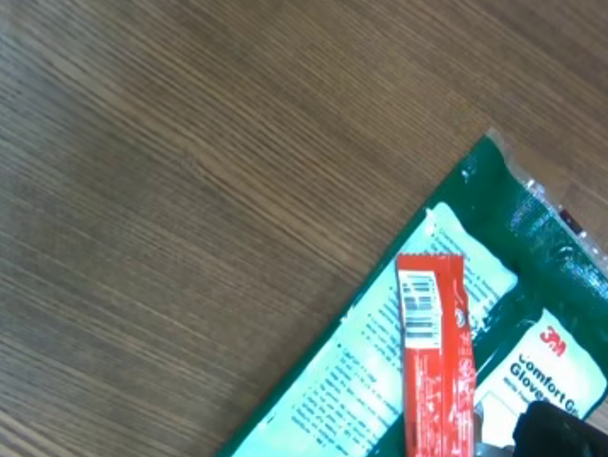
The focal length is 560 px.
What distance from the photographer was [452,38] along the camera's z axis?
0.875ft

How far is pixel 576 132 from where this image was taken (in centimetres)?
28.9

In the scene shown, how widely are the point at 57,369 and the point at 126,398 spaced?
0.100ft

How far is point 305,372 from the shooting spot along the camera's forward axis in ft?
0.76

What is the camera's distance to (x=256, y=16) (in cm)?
23.6

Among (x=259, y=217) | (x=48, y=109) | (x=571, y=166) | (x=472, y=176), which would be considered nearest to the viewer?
(x=48, y=109)

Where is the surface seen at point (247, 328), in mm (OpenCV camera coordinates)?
(-25, 43, 235)

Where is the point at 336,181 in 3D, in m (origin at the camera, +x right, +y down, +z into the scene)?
(0.013, -0.020, 0.248)

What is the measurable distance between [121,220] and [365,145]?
111 mm

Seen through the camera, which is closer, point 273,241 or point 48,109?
point 48,109

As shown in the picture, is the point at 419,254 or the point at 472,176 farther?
the point at 472,176

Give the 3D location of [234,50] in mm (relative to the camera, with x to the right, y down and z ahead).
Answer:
(-30, -75, 233)

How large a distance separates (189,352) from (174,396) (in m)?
0.02

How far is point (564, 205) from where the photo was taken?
287 mm

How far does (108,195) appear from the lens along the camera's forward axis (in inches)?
8.49

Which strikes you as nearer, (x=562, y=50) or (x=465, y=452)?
(x=465, y=452)

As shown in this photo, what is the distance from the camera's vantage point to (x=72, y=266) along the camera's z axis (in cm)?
21.1

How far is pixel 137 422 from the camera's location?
0.722 ft

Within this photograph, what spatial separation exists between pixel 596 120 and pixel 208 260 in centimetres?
20.5

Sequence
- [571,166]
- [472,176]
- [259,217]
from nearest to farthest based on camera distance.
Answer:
[259,217] < [472,176] < [571,166]

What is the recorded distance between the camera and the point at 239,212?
23.3 cm

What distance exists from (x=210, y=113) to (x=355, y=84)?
0.07 metres

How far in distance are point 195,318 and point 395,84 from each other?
0.14m
